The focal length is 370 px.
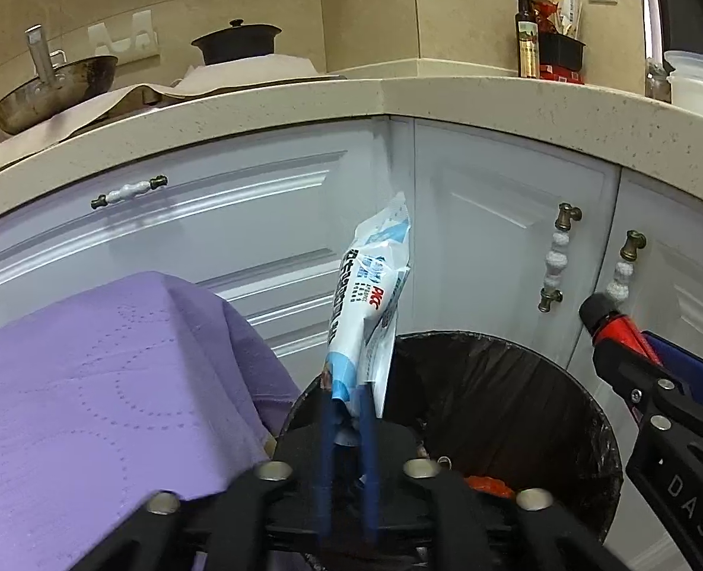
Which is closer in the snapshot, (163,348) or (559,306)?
(163,348)

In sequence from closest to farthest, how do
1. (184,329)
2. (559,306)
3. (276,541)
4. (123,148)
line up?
(276,541)
(184,329)
(559,306)
(123,148)

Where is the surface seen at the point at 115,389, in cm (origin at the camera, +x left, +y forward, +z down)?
(16.2, 20.4, 6.9)

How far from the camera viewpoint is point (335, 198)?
0.59 metres

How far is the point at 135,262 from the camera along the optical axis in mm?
490

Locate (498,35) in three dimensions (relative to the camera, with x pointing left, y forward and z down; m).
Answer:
(-0.328, 0.624, -0.565)

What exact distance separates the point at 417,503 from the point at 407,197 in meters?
0.57

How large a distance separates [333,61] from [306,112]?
597mm

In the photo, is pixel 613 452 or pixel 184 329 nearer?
pixel 613 452

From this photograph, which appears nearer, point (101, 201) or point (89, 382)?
point (89, 382)

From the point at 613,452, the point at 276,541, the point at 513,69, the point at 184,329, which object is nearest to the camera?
the point at 276,541

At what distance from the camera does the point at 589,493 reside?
0.668ft

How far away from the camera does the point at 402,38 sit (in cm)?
61.4

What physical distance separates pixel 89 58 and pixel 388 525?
816 mm

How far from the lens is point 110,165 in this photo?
0.40 meters

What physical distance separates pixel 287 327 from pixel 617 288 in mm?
551

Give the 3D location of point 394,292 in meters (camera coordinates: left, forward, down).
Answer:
(-0.019, 0.158, 0.003)

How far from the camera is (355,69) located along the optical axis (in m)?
0.80

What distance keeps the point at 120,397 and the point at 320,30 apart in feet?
3.68

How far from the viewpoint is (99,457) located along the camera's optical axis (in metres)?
0.15

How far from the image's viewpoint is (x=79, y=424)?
0.575 feet

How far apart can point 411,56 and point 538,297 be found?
0.53 meters

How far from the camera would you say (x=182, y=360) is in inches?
9.45
